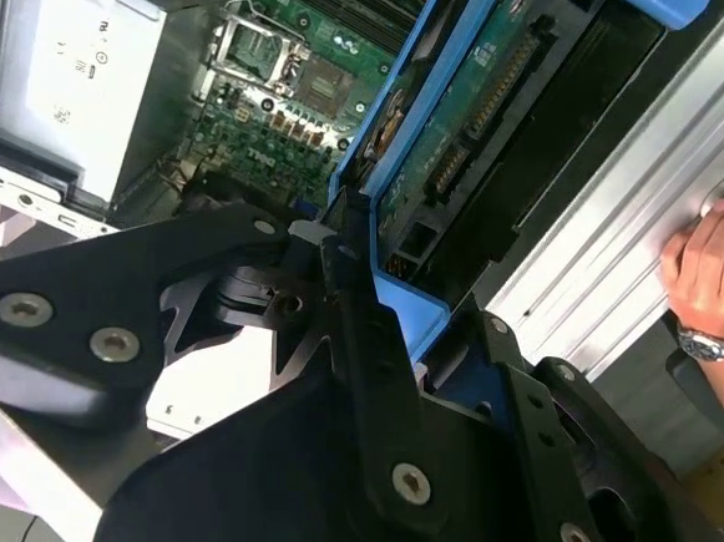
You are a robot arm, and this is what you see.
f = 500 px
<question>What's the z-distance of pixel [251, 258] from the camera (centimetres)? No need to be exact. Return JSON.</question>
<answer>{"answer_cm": 11}</answer>
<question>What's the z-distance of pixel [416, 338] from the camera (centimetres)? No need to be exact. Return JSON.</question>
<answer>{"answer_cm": 13}</answer>
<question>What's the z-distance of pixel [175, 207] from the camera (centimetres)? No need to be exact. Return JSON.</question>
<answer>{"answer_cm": 37}</answer>
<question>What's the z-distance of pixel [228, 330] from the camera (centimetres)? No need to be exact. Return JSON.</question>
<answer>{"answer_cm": 11}</answer>
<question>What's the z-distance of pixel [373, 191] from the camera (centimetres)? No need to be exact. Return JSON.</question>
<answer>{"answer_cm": 16}</answer>
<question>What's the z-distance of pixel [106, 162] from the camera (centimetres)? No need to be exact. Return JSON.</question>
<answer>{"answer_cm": 31}</answer>
